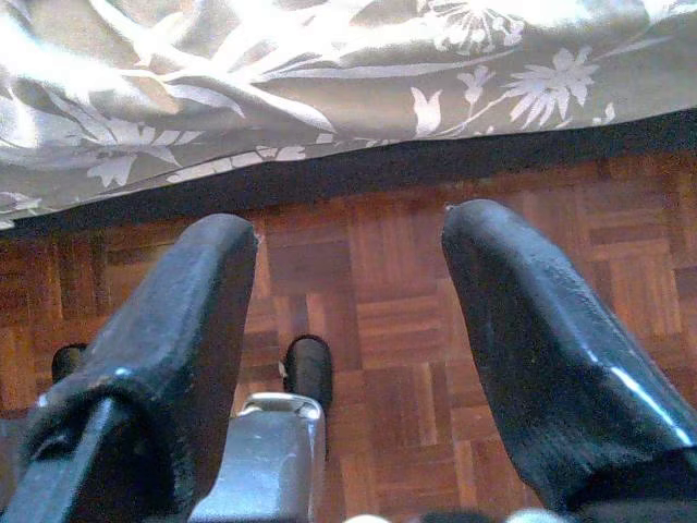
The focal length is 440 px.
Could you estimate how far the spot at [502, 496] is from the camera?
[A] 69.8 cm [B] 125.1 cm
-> [A]
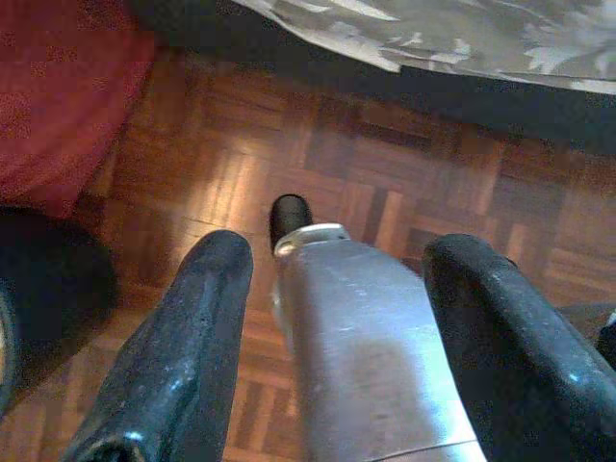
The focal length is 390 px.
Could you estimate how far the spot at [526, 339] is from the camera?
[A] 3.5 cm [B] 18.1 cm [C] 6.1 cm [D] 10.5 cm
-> [C]
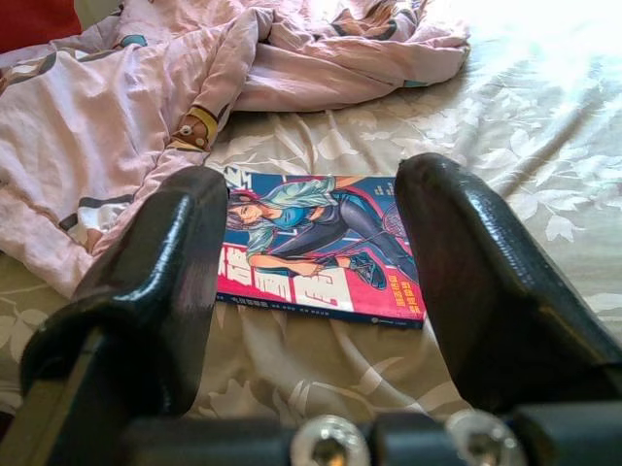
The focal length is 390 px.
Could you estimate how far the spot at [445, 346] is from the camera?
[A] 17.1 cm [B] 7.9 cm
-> [B]
